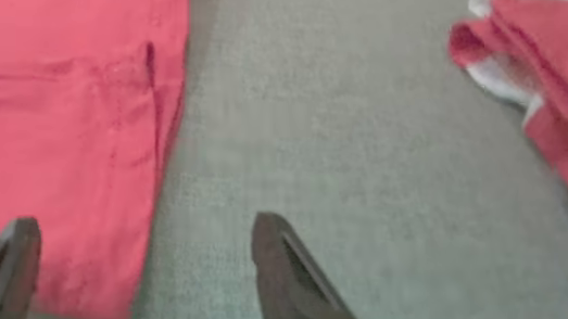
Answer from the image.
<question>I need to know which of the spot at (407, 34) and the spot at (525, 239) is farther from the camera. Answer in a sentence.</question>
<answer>Comparing how far the spot at (407, 34) and the spot at (525, 239) are from the camera, the farther is the spot at (407, 34).</answer>
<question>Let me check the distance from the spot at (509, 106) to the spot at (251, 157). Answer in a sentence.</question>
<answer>Measured in 3D, the distance from the spot at (509, 106) to the spot at (251, 157) is 9.9 centimetres.</answer>
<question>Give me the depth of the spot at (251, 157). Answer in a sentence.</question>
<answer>Seen from the camera, the spot at (251, 157) lies at a depth of 17.6 centimetres.</answer>
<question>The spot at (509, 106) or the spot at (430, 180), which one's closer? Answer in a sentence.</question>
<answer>Comparing the spot at (430, 180) with the spot at (509, 106), the nearer to the camera is the spot at (430, 180).</answer>
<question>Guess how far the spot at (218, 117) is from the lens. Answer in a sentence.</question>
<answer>The distance from the camera to the spot at (218, 117) comes out to 18.8 centimetres.</answer>
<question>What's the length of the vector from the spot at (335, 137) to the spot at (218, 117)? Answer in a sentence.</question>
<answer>From the spot at (335, 137) to the spot at (218, 117) it is 3.9 centimetres.</answer>
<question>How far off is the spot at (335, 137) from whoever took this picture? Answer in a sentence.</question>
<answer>Relative to the camera, the spot at (335, 137) sits at a depth of 19.0 centimetres.</answer>
